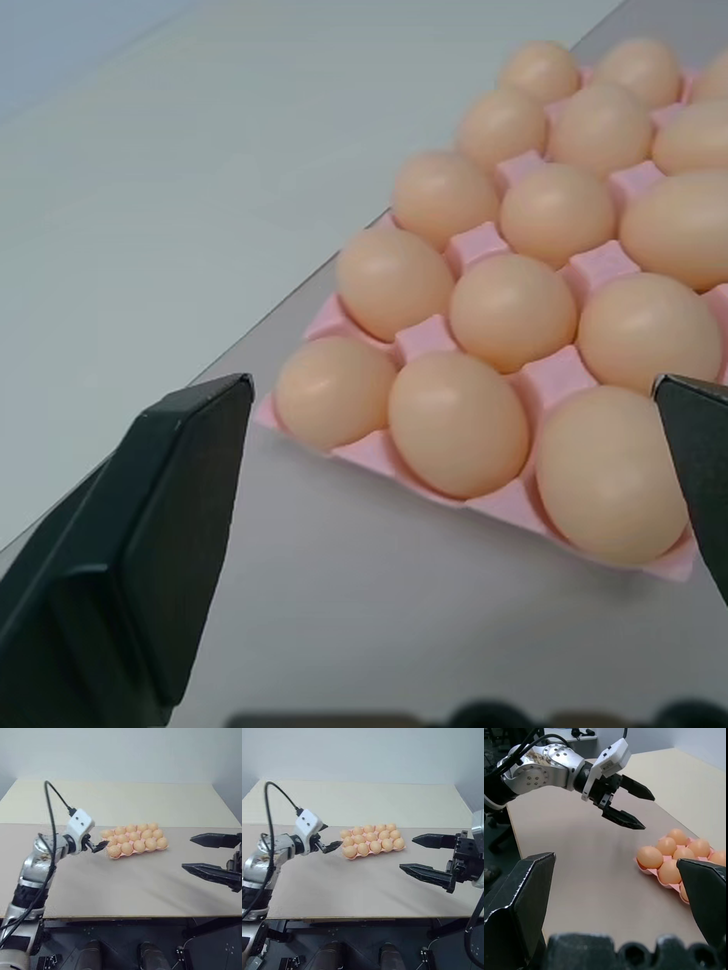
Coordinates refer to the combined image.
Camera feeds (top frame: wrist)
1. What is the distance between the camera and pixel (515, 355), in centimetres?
18.6 centimetres from the camera.
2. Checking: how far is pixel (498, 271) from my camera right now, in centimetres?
About 19.1 centimetres from the camera.
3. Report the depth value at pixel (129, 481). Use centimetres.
Roughly 6.8 centimetres.
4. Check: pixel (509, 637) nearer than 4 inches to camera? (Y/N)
N
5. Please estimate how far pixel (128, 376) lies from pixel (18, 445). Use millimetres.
Approximately 55 millimetres.
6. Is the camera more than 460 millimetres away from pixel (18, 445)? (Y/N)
N
